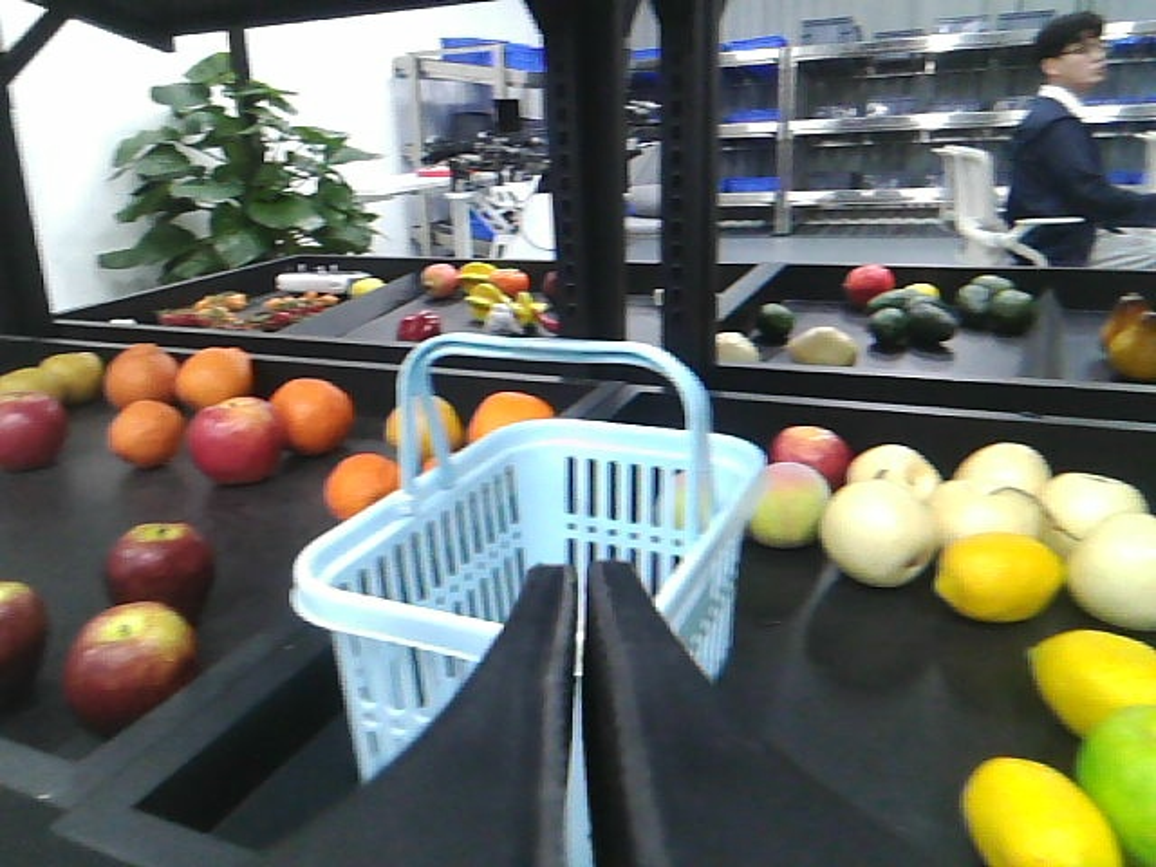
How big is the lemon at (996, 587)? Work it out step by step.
Actual size ≈ 6.5 cm
Edges: (992, 622), (1005, 532)
Size in pixels = √((1005 - 992)² + (622 - 532)²) = 91 px
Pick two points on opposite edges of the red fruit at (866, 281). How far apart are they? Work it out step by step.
Actual size ≈ 8.1 cm
Edges: (847, 294), (887, 269)
Size in pixels = √((887 - 847)² + (294 - 269)²) = 47 px
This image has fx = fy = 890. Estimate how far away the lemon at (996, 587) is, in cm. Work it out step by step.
Depth = focal length × actual size / size in pixels = 890 × 6.5 / 91 = 63.6 cm
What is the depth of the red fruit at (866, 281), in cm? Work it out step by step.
Depth = focal length × actual size / size in pixels = 890 × 8.1 / 47 = 153.4 cm
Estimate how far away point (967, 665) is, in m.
0.607
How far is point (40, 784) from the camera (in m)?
0.431
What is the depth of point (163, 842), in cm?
39.3
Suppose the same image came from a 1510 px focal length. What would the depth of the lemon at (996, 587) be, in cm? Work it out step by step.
Depth = focal length × actual size / size in pixels = 1510 × 6.5 / 91 = 107.9 cm
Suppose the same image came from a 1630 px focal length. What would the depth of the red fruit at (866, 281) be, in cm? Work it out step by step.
Depth = focal length × actual size / size in pixels = 1630 × 8.1 / 47 = 280.9 cm
